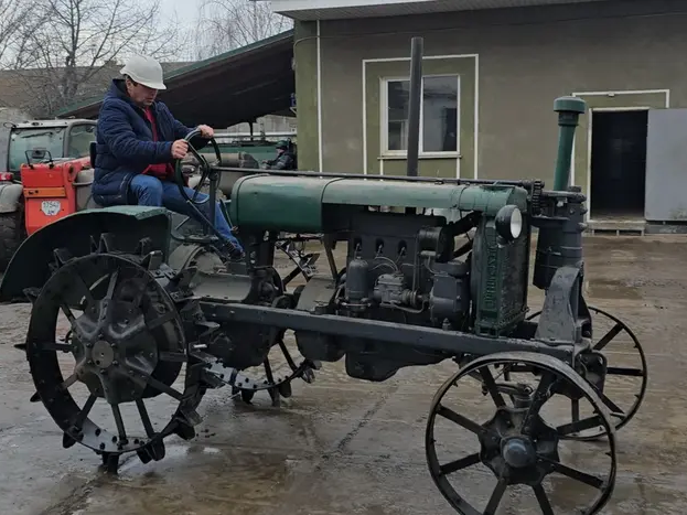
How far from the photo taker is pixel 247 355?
4.27 m

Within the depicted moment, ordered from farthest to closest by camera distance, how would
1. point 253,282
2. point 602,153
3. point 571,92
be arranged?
point 602,153 → point 571,92 → point 253,282

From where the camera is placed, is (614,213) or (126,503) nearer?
(126,503)

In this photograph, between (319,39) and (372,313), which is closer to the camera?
(372,313)

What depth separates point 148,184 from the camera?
4185mm

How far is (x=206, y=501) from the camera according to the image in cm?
356

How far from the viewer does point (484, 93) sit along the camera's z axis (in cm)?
1194

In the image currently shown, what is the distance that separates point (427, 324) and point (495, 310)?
410 millimetres

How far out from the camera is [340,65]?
491 inches

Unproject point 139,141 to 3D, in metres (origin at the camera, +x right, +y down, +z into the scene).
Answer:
(-1.00, -0.57, 4.08)

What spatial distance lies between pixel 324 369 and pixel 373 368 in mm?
1672

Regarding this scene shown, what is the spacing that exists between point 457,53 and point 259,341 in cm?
865

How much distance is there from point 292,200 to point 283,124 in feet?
88.2

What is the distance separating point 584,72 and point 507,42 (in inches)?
45.6

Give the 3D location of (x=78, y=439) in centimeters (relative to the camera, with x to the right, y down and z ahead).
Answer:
(-125, 86, 395)

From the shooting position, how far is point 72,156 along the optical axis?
1094 centimetres

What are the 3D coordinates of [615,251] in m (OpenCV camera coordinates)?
(3.39, -0.07, 10.27)

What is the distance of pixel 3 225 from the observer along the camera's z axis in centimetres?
953

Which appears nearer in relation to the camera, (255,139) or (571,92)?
(571,92)

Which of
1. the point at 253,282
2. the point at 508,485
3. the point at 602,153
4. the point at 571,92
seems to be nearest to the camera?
the point at 508,485

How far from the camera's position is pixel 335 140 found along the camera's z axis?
12644 millimetres

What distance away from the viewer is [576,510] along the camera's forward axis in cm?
340

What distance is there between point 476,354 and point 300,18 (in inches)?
383
